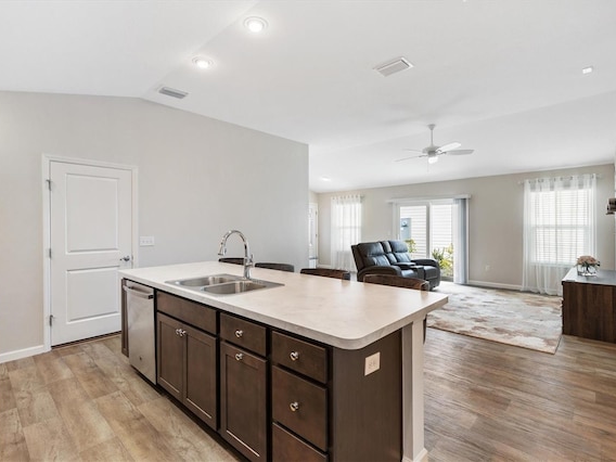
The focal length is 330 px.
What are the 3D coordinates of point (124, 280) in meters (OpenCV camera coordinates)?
(-1.60, 0.43, 2.89)

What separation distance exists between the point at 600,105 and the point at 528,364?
3661 mm

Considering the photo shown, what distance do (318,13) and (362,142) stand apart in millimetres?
3810

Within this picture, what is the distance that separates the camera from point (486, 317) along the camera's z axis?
474cm

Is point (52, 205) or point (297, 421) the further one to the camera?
point (52, 205)

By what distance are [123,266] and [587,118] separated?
653cm

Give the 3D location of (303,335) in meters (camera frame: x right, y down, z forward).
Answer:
(-0.02, 0.44, 1.42)

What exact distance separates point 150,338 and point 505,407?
2.63m

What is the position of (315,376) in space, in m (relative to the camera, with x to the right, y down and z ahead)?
(0.03, 0.60, 1.37)

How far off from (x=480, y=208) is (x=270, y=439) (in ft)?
23.6

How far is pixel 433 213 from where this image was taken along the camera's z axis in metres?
8.27

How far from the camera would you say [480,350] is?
3448mm

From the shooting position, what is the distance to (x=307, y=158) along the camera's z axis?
625 centimetres

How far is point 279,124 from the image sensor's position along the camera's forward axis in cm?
497

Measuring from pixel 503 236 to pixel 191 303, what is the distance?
699 cm

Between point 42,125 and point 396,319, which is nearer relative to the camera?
point 396,319

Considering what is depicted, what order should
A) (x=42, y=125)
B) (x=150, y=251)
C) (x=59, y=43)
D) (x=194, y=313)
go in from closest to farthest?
(x=194, y=313) < (x=59, y=43) < (x=42, y=125) < (x=150, y=251)

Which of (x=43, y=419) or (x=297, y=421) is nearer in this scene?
(x=297, y=421)

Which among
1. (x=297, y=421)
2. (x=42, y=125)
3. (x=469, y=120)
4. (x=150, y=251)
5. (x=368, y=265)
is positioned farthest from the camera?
(x=368, y=265)

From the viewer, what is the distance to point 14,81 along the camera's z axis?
9.71ft

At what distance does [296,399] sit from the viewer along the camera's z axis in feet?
4.71

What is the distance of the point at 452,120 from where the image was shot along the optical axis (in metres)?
4.97

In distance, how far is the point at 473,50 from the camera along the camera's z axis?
294 centimetres
